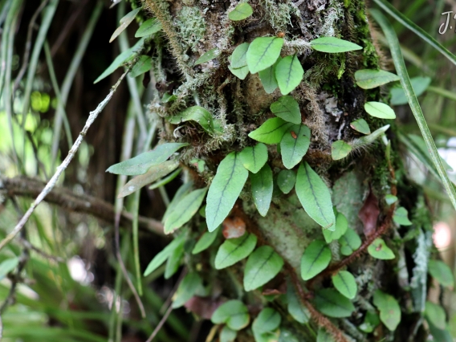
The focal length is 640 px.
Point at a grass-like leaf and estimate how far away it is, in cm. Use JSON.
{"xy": [430, 142], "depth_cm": 38.0}
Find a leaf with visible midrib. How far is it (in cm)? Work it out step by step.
Position in the image: (145, 160)
Opposite edges: (108, 172), (187, 144)
Span in pixels = √((187 - 108)² + (172 - 144)²) = 84 px
True span ≈ 4.9 cm
Depth = focal length × true span / span in pixels = 640 × 4.9 / 84 = 37.3 cm
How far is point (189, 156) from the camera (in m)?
0.39
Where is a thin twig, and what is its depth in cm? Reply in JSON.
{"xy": [63, 165], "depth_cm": 35.7}
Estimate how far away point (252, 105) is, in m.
0.39
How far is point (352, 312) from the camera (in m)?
0.44
